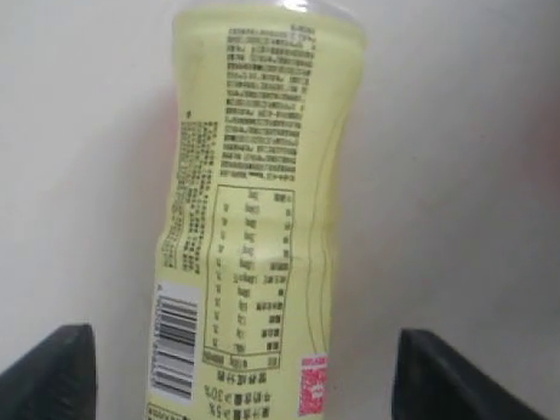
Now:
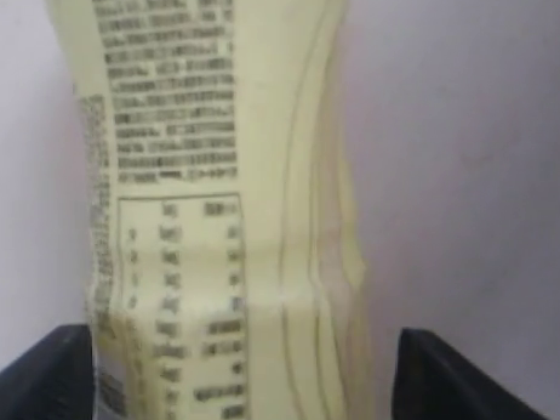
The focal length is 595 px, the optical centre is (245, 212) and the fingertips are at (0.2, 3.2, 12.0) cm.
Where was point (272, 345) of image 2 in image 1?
[300, 282]
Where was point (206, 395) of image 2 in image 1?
[262, 306]
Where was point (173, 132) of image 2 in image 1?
[261, 150]
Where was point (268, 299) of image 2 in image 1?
[302, 254]
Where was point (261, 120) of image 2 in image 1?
[310, 152]
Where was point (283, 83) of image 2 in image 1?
[323, 132]
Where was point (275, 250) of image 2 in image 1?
[308, 227]
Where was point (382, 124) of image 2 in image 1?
[368, 171]
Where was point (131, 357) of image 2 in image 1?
[213, 283]
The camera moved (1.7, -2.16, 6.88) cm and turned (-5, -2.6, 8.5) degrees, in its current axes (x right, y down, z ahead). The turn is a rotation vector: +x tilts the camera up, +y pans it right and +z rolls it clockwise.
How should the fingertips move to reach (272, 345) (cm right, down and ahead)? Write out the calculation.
Same point in image 1: (300, 282)
Lens distortion: small
Without the rotation = (300, 282) rotated by (5, 2.6, -8.5) degrees = (333, 219)
Parallax in y = 219 - 345 = -126 px
Pixels from centre = 219 - 212 = 7 px
Depth = (focal length * move down - pixels from centre * move ahead) / parallax = (595 * (-2.16) - 7 * 6.88) / (-126) = (-1285.2 - 48.16) / (-126) = -1333.36 / (-126) = 10.6 cm
Right of the camera = (x - centre x) * depth / focal length = (272 - 245) * 10.6 / 595 = 0.5 cm
Down from the camera = (y - centre y) * depth / focal length = (345 - 212) * 10.6 / 595 = 2.4 cm
From the fingertips = (right, down, depth) - fingertips = (0.5, 2.4, 10.6) - (0.2, 3.2, 12.0) = (0.3, -0.8, -1.4) cm
Would the fingertips close on that exact spot? maybe
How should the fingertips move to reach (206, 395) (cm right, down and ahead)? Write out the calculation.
Same point in image 1: (262, 306)
Lens distortion: small
Without the rotation = (262, 306) rotated by (5, 2.6, -8.5) degrees = (299, 248)
Parallax in y = 248 - 395 = -147 px
Pixels from centre = 248 - 212 = 36 px
Depth = (focal length * move down - pixels from centre * move ahead) / parallax = (595 * (-2.16) - 36 * 6.88) / (-147) = (-1285.2 - 247.68) / (-147) = -1532.88 / (-147) = 10.4 cm
Right of the camera = (x - centre x) * depth / focal length = (206 - 245) * 10.4 / 595 = -0.7 cm
Down from the camera = (y - centre y) * depth / focal length = (395 - 212) * 10.4 / 595 = 3.2 cm
From the fingertips = (right, down, depth) - fingertips = (-0.7, 3.2, 10.4) - (0.2, 3.2, 12.0) = (-0.9, 0.0, -1.6) cm
Would the fingertips close on that exact spot? yes
